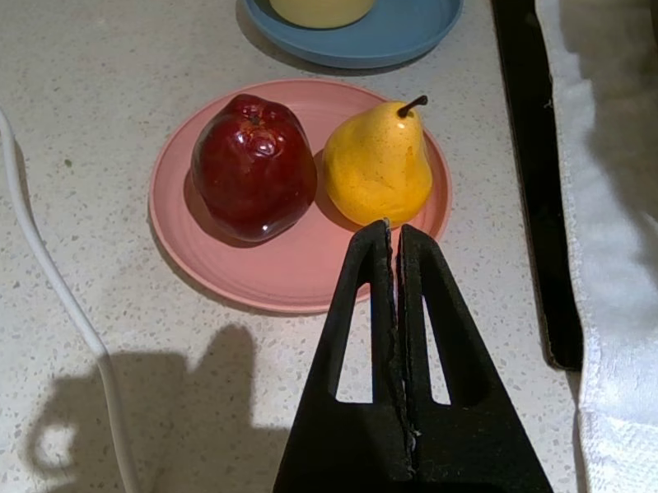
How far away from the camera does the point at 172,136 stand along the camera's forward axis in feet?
1.208

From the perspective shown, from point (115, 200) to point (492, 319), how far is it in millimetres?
262

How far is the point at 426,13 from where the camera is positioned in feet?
1.660

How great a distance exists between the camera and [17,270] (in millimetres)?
332

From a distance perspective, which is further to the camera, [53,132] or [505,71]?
[505,71]

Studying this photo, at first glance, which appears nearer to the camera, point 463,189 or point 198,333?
point 198,333

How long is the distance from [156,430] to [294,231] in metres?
0.145

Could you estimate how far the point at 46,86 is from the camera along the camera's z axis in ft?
1.393

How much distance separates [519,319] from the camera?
0.335 metres

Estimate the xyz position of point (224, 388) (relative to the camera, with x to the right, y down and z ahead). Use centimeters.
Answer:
(-5.9, 8.0, 29.8)

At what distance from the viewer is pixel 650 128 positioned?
426 mm

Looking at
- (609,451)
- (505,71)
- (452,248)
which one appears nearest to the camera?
(609,451)

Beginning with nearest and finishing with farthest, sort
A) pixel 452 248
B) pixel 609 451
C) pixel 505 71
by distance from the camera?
pixel 609 451
pixel 452 248
pixel 505 71

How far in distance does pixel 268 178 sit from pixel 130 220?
0.120m

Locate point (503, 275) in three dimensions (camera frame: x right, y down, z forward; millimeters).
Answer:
(116, 19, 354)

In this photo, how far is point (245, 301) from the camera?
0.311 meters

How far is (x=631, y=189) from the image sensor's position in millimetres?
393

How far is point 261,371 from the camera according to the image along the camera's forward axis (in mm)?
305

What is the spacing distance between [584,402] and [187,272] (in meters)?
0.241

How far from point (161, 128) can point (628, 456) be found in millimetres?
375

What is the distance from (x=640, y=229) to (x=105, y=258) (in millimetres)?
363

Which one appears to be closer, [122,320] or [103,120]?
[122,320]

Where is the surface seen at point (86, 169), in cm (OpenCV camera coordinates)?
(-17.1, -5.4, 38.0)
